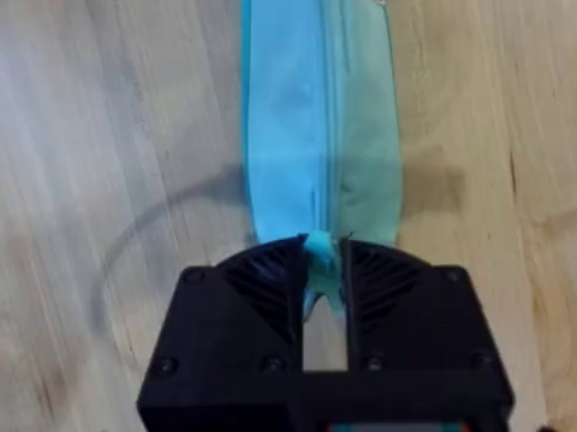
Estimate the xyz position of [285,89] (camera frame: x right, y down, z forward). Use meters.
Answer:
(-0.001, -0.061, 0.212)

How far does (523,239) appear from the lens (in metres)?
0.290

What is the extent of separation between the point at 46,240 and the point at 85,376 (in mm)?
96

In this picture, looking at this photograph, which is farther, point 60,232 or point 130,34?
point 60,232

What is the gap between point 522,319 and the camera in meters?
0.298

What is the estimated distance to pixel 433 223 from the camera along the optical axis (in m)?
0.289

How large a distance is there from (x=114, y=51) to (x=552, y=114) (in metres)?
0.282

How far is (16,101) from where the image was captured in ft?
0.925

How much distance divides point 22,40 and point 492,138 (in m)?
0.300

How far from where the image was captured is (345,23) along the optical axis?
7.85 inches

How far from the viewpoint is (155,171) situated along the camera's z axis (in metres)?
0.287

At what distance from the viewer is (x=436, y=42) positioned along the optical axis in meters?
0.272

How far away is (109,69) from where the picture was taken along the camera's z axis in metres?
0.278

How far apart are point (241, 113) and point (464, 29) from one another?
0.152 m

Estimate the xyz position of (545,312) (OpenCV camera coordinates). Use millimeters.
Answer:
(180, 68, 297)

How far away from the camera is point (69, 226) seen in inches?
11.58

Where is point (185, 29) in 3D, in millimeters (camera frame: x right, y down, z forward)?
(-63, -115, 273)

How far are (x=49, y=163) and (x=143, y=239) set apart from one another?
7.4 cm

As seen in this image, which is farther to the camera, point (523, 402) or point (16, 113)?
point (523, 402)

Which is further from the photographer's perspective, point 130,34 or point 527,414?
point 527,414

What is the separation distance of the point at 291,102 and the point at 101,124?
139 millimetres
